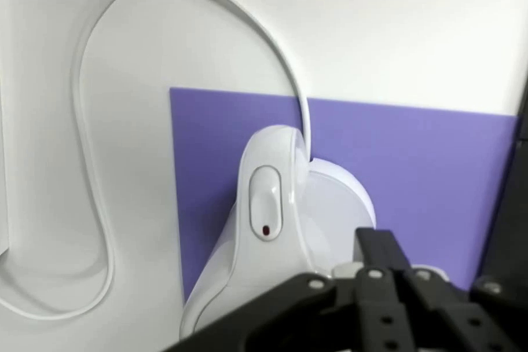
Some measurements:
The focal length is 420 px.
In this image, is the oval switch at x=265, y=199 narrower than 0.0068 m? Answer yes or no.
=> no
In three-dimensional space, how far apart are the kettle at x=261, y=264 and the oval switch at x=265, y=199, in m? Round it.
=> The vector from the kettle at x=261, y=264 to the oval switch at x=265, y=199 has a length of 0.03 m.
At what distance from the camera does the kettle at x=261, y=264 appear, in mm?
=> The estimated depth of the kettle at x=261, y=264 from the camera is 223 mm.
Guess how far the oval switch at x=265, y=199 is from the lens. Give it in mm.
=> The estimated depth of the oval switch at x=265, y=199 from the camera is 217 mm.
